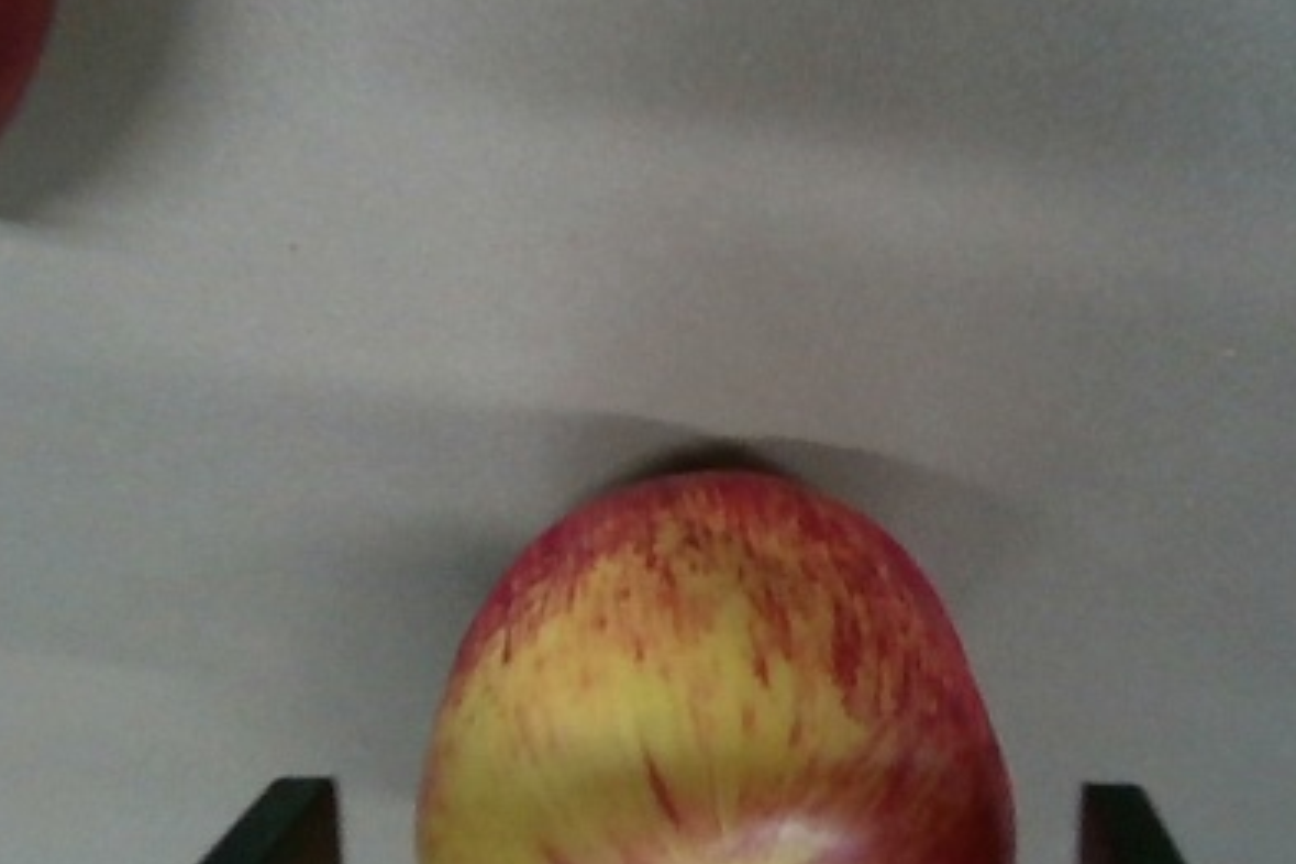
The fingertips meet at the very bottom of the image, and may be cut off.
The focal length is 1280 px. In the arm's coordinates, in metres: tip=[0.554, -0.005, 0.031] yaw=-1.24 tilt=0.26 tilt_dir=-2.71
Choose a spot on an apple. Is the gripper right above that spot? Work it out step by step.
Apple: pixel (717, 793)
Going straight down, the gripper lands at: (708, 853)
Gap right in the image ≈ 0.003 m
Gap up in the image ≈ 0.028 m
Image right, in the arm's axes = (cos(yaw), sin(yaw)) = (cos(-1.24), sin(-1.24)) = (0.325, -0.946)
Image up, in the arm's axes = (-sin(yaw), cos(yaw)) = (0.946, 0.325)
Move = gap right × image right + gap up × image up = 0.003 × (0.325, -0.946) + 0.028 × (0.946, 0.325) = (0.027, 0.006) m
Target = tip + move = (0.554, -0.005) + (0.027, 0.006) = (0.581, 0.001) m
Length of the move = √(0.027² + 0.006²) = 0.028 m
Lined up (within 0.02 m)? 0.028 ≥ 0.02, so no
